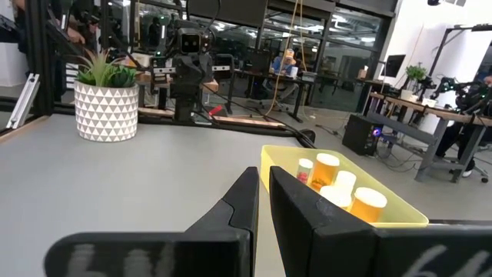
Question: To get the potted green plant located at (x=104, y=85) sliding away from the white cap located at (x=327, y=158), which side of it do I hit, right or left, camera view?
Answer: Right.

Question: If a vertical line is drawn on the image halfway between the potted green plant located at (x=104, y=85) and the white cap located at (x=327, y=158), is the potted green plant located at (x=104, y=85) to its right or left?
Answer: Left.

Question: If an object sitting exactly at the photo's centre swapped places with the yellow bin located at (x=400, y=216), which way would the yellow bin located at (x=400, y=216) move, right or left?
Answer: Left.

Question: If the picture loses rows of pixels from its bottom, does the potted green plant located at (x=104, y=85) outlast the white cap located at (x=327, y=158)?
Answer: Yes.

